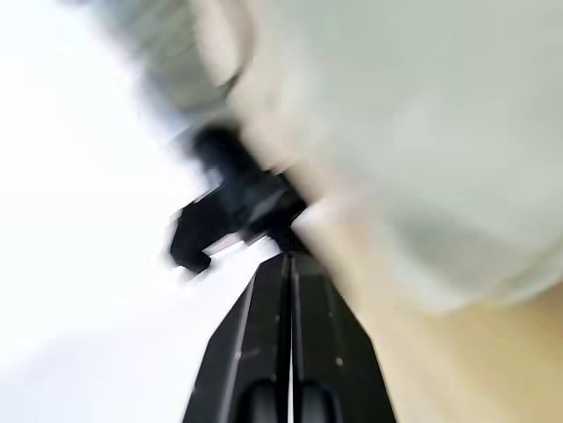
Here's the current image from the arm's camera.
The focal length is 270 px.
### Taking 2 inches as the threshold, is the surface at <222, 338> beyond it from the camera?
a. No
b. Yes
b

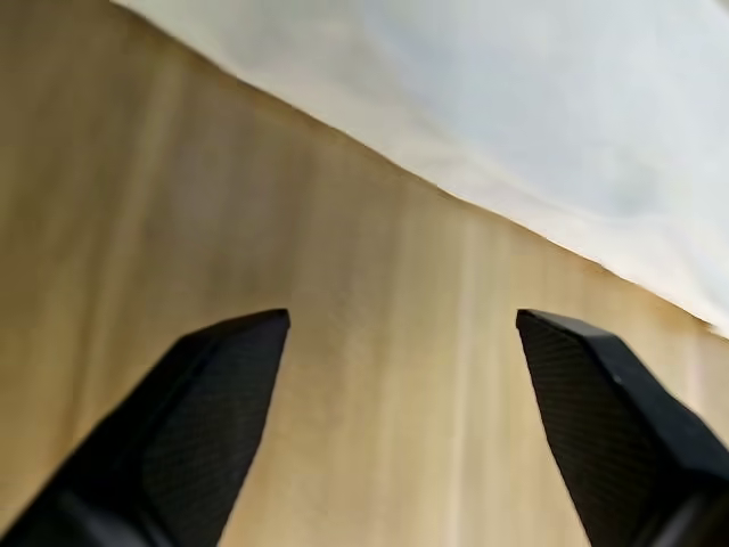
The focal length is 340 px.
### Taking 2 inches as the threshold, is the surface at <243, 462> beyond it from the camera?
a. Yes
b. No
a

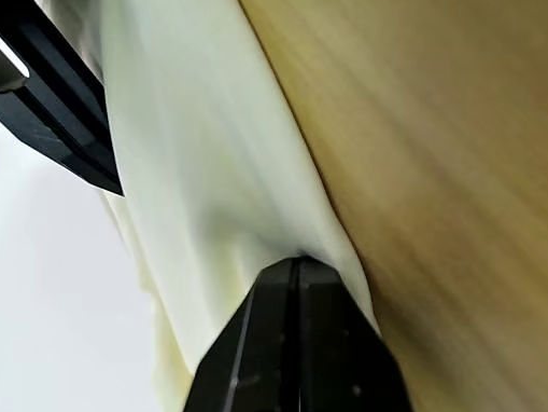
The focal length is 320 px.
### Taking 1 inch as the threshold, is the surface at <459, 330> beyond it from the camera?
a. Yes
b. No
a

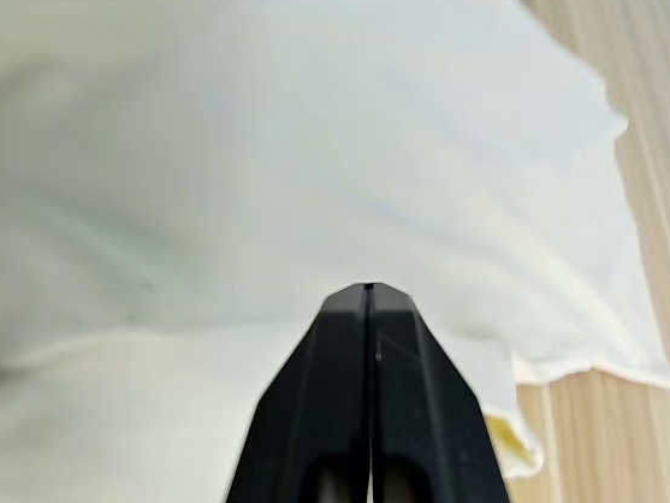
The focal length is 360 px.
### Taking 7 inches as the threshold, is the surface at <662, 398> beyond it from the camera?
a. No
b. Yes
b

